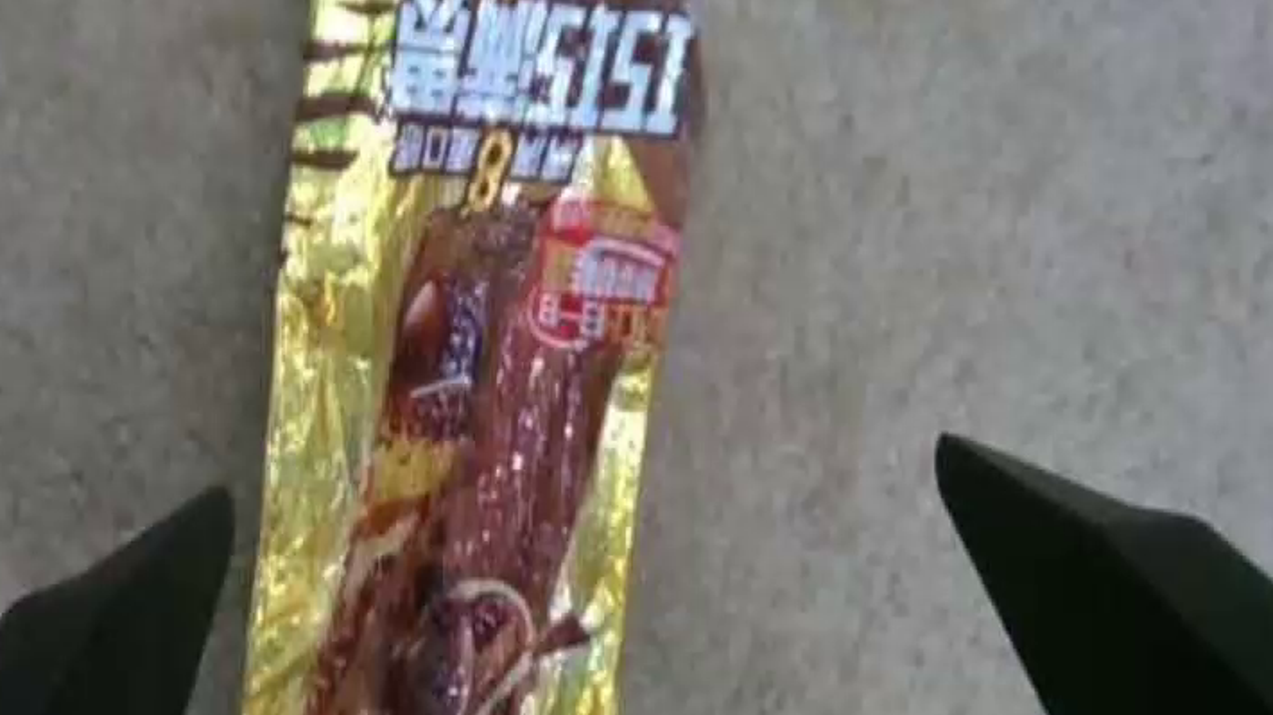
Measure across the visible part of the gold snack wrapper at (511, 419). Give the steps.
Real size ≈ 6.2 cm
Edges: (271, 395), (644, 433)
Size in the image = √((644 − 271)² + (433 − 395)²) = 375 px
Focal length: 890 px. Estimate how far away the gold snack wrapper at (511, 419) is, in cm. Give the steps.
Depth = focal length × real size ÷ size in the image = 890 × 6.2 ÷ 375 = 14.7 cm
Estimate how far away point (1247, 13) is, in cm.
20.1
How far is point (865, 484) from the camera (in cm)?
17.7
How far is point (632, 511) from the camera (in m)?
0.153
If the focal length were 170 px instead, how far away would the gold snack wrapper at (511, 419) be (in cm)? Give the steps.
Depth = focal length × real size ÷ size in the image = 170 × 6.2 ÷ 375 = 2.8 cm
